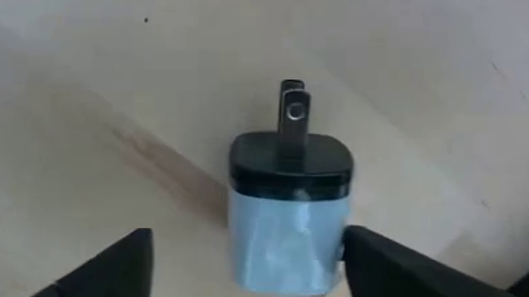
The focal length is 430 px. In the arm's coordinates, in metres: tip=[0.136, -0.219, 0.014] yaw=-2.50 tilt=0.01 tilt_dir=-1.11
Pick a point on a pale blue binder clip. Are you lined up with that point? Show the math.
Pale blue binder clip: at (288, 218)
Spot straight below the gripper: (259, 253)
Error right in the image ≈ 0.006 m
Error up in the image ≈ 0.010 m
Image right, in the arm's axes = (cos(yaw), sin(yaw)) = (cos(-2.50), sin(-2.50)) = (-0.801, -0.598)
Image up, in the arm's axes = (-sin(yaw), cos(yaw)) = (0.598, -0.801)
Move = error right × image right + error up × image up = 0.006 × (-0.801, -0.598) + 0.010 × (0.598, -0.801) = (0.001, -0.012) m
New position = tip + move = (0.136, -0.219) + (0.001, -0.012) = (0.137, -0.231) m
Length of the move = √(0.001² + (-0.012)²) = 0.012 m
Lined up (within 0.02 m)? 0.012 < 0.02, so yes
